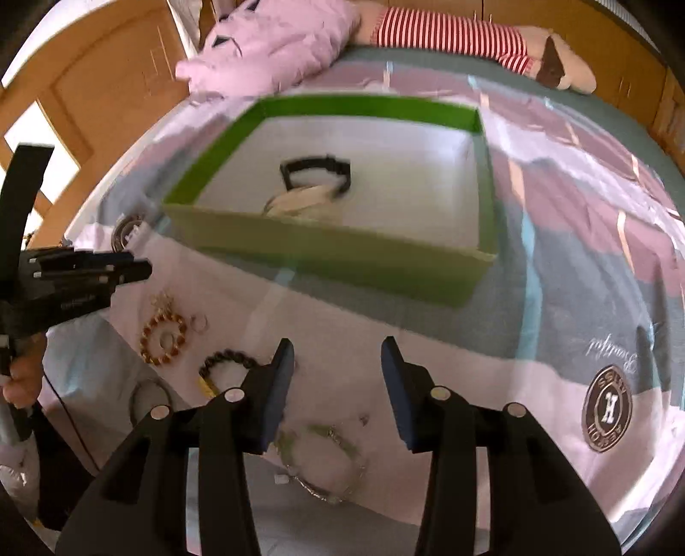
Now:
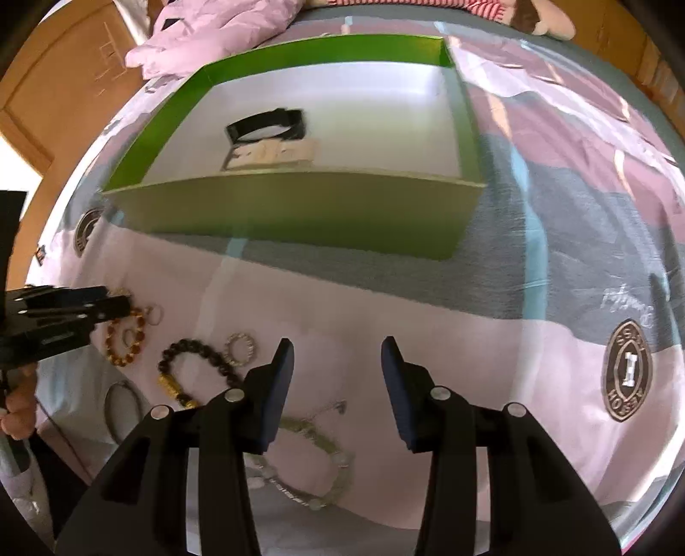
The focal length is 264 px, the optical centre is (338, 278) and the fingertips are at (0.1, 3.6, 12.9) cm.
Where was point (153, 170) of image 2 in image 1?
[206, 193]
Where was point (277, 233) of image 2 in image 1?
[323, 270]
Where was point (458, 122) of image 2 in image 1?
[481, 192]
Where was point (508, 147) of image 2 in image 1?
[520, 213]
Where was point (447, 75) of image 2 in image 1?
[476, 143]
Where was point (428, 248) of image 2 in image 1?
[447, 298]
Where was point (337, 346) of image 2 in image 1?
[365, 369]
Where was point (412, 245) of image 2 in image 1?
[435, 295]
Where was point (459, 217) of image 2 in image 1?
[473, 278]
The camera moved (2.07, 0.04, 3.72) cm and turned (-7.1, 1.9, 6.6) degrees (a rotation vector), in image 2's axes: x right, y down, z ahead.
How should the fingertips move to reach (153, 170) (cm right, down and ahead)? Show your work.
Same point in image 1: (206, 193)
Lens distortion: too large to triangulate
Depth by eye ≈ 19.9 cm
Right of the camera ≈ -18.4 cm
Down from the camera ≈ -10.8 cm
From the fingertips = (right, down, depth) - fingertips = (-18.4, -10.8, 19.9) - (0.1, 3.6, 12.9) = (-18.5, -14.4, 7.0) cm
Is that point where the fingertips would close? no
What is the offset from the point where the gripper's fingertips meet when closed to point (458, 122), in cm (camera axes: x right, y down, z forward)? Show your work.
Same point in image 1: (481, 192)
Lens distortion: too large to triangulate
Depth by eye ≈ 13.2 cm
Right of the camera ≈ 7.5 cm
Down from the camera ≈ -9.8 cm
From the fingertips = (right, down, depth) - fingertips = (7.5, -9.8, 13.2) - (0.1, 3.6, 12.9) = (7.4, -13.4, 0.3) cm
Is that point where the fingertips would close? no
